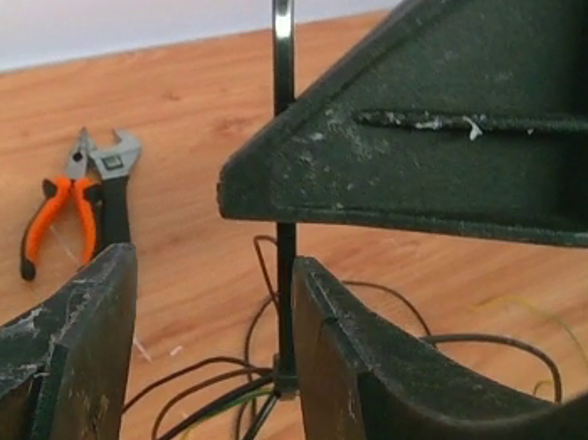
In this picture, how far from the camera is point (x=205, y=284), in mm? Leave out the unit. 487
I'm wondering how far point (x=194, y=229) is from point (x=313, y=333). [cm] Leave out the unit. 41.9
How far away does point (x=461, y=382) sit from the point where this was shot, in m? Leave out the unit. 0.082
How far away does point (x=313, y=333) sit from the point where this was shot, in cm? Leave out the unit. 11.2
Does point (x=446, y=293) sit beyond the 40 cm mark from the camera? Yep
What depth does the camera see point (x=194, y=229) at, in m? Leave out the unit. 0.523
